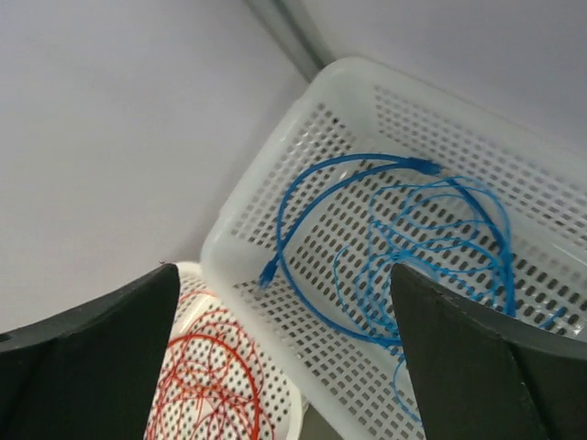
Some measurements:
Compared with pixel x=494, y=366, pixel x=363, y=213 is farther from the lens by thirteen inches.
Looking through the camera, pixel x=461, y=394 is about three inches away.
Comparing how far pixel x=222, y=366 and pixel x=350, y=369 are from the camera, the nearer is pixel x=350, y=369.
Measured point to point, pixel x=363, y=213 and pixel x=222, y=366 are ten inches apart.
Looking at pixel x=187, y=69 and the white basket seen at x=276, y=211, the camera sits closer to pixel x=187, y=69.
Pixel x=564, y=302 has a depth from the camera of twelve inches.
